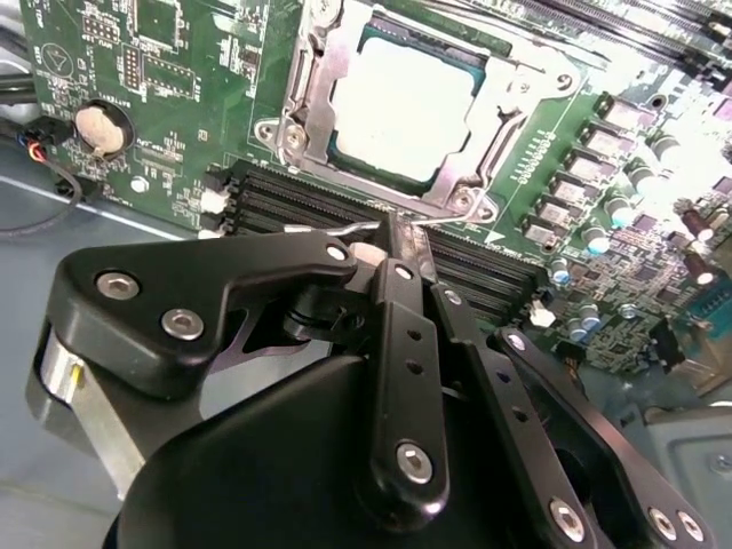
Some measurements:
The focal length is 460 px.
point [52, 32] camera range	7 inches
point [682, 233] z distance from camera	7 inches
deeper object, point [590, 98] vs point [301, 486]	point [590, 98]
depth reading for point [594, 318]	8 inches
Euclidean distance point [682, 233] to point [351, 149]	5 inches
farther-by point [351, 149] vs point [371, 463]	4 inches
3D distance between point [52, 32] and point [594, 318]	10 inches
